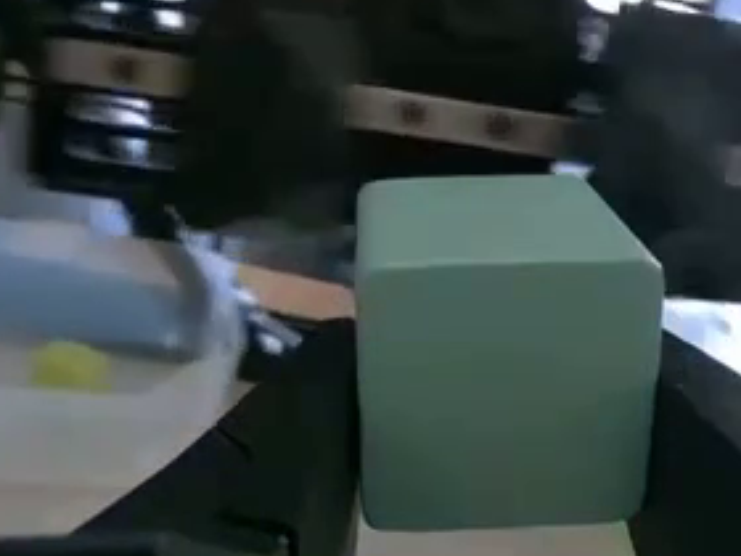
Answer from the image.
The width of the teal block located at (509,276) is 3 cm.
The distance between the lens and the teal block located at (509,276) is 8 cm.
